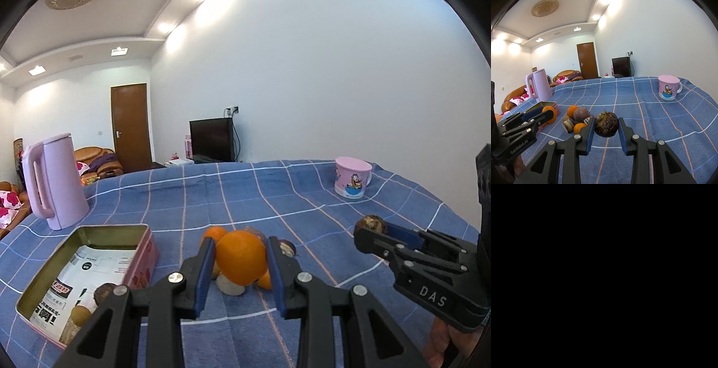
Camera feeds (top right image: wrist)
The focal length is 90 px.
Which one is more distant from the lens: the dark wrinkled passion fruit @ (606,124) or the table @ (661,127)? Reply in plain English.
Given the dark wrinkled passion fruit @ (606,124) and the table @ (661,127), the farther one from the lens is the table.
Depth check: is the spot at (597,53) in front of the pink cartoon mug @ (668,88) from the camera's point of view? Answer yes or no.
no
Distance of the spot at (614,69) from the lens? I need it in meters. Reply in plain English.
The z-distance from the camera to the spot at (614,69) is 2.137 m.
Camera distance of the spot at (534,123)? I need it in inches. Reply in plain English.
In this image, the depth of the spot at (534,123) is roughly 3.7 in.
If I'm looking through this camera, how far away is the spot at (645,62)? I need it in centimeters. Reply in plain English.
In camera coordinates, the spot at (645,62) has a depth of 124.4 cm.
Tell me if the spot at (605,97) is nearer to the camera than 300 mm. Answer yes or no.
no
